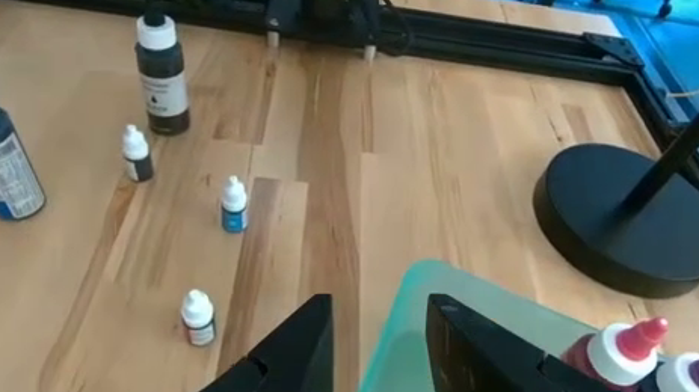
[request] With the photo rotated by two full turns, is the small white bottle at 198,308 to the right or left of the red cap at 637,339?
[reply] Left
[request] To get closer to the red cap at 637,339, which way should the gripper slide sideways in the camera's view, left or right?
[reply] Right
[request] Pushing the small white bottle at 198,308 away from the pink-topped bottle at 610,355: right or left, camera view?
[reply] Left
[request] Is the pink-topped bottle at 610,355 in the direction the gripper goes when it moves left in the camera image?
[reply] No
